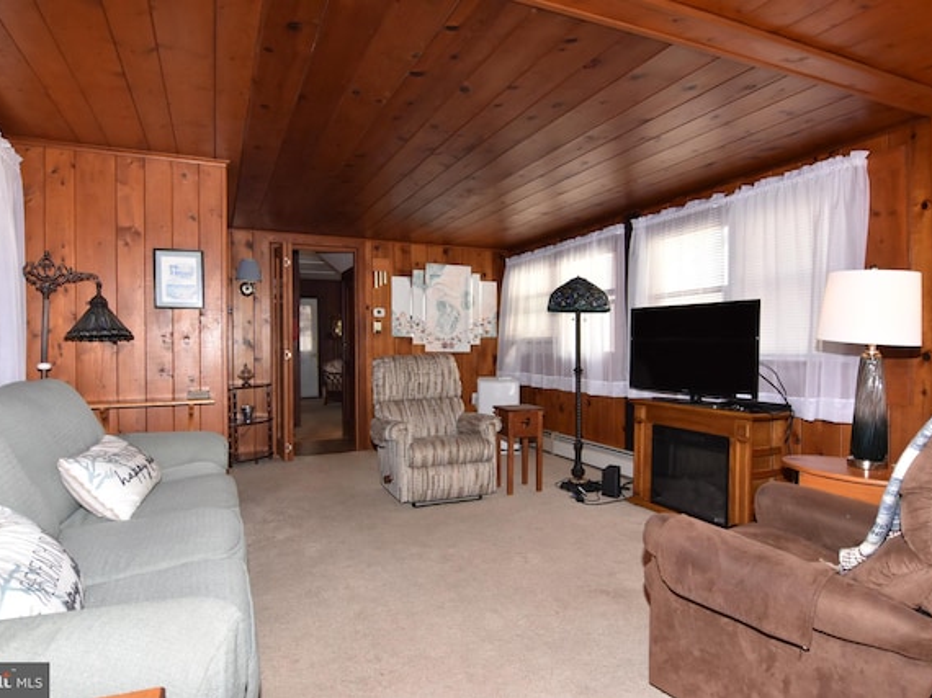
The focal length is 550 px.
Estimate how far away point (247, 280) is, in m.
5.08
